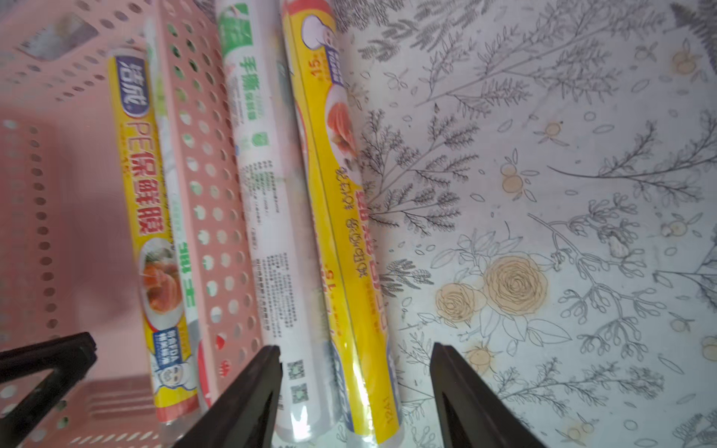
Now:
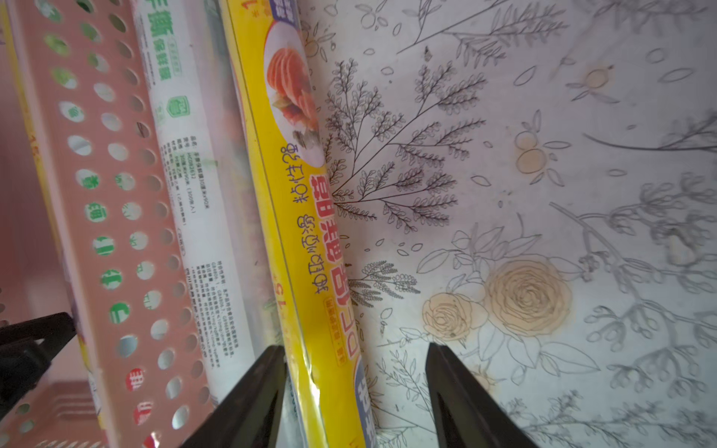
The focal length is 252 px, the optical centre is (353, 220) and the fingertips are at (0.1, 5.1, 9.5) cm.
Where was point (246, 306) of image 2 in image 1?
[302, 290]
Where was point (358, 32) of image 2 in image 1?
[385, 91]
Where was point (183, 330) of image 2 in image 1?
[246, 311]
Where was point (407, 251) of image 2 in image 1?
[423, 251]
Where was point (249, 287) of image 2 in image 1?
[303, 275]
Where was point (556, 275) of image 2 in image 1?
[535, 267]
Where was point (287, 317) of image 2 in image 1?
[336, 296]
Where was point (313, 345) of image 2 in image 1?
[355, 318]
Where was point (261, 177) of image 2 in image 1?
[319, 190]
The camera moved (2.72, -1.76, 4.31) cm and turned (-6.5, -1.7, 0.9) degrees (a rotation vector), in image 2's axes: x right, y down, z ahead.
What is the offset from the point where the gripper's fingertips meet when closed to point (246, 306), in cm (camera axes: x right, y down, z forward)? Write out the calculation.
In image 1: (302, 290)
Lens distortion: small
Corrected for the turn = (302, 290) rotated by (6.5, 1.7, -0.9) degrees = (312, 260)
Disparity in x = 312 − 246 = 66 px
Pixels from centre = 312 − 353 = -41 px
Depth = (focal length × move right − pixels from centre × move ahead) ÷ disparity = (252 × 2.72 − (-41) × 4.31) ÷ 66 = (685.44 − (-176.71)) ÷ 66 = 862.15 ÷ 66 = 13.1 cm
Right of the camera ≈ -5.6 cm
Down from the camera ≈ 4.2 cm
Offset = (right, down, depth) − fingertips = (-5.6, 4.2, 13.1) − (0.1, 5.1, 9.5) = (-5.7, -0.9, 3.6) cm
Would the fingertips close on that exact spot? no
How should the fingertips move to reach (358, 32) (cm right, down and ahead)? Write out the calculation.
In image 1: (385, 91)
Lens distortion: small
Corrected for the turn = (385, 91) rotated by (6.5, 1.7, -0.9) degrees = (393, 51)
Disparity in x = 393 − 358 = 35 px
Pixels from centre = 393 − 353 = 40 px
Depth = (focal length × move right − pixels from centre × move ahead) ÷ disparity = (252 × 2.72 − 40 × 4.31) ÷ 35 = (685.44 − 172.4) ÷ 35 = 513.04 ÷ 35 = 14.7 cm
Right of the camera ≈ 0.3 cm
Down from the camera ≈ -10.2 cm
Offset = (right, down, depth) − fingertips = (0.3, -10.2, 14.7) − (0.1, 5.1, 9.5) = (0.2, -15.3, 5.2) cm
Would the fingertips close on that exact spot? no
